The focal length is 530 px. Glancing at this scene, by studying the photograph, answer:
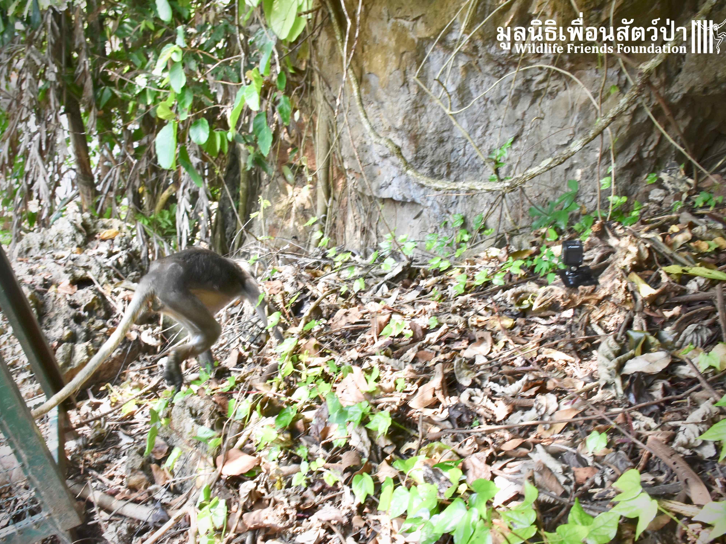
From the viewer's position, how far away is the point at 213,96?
5108 millimetres

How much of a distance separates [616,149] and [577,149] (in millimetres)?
1229

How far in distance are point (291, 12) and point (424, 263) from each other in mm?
2098

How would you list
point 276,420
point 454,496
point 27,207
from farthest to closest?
1. point 27,207
2. point 276,420
3. point 454,496

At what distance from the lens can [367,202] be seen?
4.84 metres

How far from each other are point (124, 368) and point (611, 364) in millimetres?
3720

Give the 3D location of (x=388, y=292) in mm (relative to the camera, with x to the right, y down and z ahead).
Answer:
(189, 155, 3953)

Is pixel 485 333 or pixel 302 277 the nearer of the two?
pixel 485 333

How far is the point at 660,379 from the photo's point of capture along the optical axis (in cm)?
243

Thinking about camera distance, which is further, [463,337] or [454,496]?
[463,337]

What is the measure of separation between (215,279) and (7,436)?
5.88ft

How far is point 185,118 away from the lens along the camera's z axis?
3.71 metres

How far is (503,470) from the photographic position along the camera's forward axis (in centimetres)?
227

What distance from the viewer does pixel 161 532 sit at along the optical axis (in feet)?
8.29

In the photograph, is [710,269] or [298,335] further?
[298,335]

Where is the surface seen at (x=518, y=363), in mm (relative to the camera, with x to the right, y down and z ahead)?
(833, 489, 2862)

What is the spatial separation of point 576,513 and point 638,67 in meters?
2.90

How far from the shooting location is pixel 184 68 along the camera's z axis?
4.66 meters

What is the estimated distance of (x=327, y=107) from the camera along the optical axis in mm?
4801

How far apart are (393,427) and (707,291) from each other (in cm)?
176

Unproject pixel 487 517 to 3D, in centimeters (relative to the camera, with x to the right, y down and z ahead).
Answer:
(44, 87, 189)

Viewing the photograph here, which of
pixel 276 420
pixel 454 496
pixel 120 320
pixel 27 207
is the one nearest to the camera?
pixel 454 496

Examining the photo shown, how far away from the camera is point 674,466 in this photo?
2.02 m
